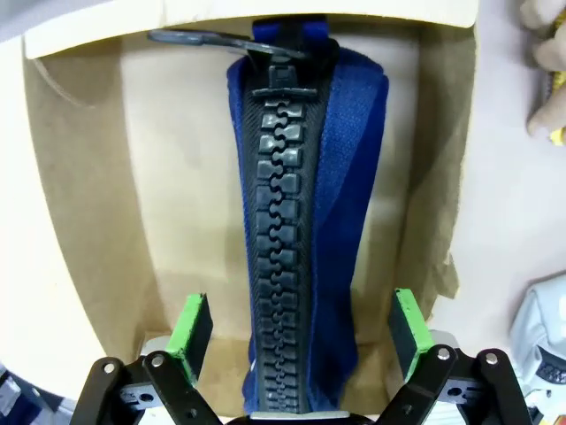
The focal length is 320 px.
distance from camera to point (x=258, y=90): 3.9 in
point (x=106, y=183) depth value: 6.8 in
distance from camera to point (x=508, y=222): 7.7 in
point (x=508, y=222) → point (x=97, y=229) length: 10.8 in
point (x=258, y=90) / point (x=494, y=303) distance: 9.9 in
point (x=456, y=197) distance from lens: 4.5 in
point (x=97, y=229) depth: 6.6 in
